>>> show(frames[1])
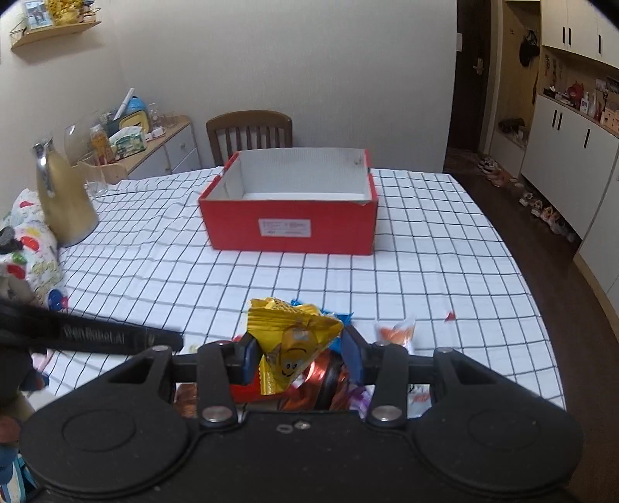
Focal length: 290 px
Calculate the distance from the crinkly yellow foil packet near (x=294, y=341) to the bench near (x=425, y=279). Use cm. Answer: 34.0 cm
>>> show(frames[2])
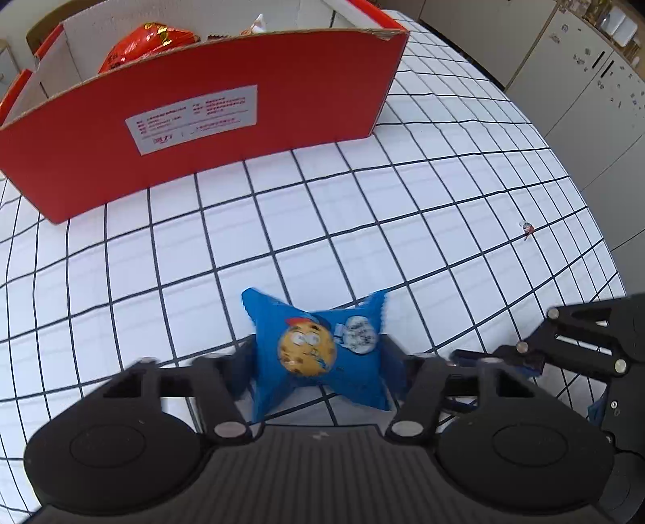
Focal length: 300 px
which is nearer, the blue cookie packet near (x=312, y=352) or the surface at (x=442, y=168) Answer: the blue cookie packet near (x=312, y=352)
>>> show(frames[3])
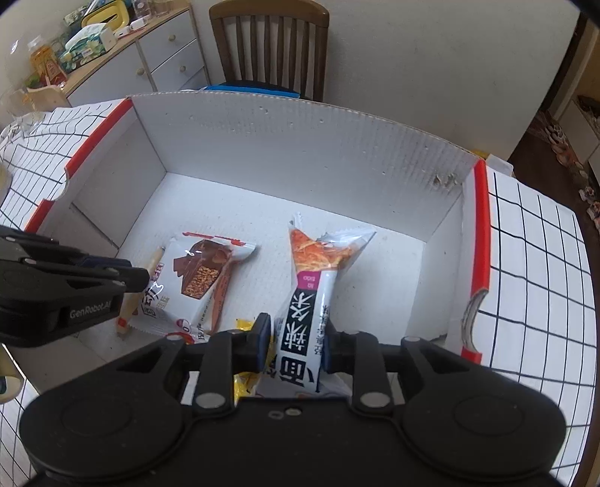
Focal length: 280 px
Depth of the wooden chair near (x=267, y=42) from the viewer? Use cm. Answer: 73.1 cm
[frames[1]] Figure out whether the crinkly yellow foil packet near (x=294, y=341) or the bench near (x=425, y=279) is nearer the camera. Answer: the crinkly yellow foil packet
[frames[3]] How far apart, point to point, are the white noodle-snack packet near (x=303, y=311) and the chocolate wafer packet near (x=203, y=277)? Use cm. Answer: 10.1 cm
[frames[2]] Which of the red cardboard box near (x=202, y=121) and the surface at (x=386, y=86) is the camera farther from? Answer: the surface at (x=386, y=86)
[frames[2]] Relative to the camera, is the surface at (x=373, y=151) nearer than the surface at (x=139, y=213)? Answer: no
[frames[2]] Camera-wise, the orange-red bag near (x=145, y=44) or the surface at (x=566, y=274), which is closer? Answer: the orange-red bag near (x=145, y=44)
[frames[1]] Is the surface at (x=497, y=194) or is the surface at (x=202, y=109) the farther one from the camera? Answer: the surface at (x=497, y=194)
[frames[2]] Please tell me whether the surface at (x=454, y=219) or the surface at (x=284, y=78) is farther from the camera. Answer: the surface at (x=454, y=219)
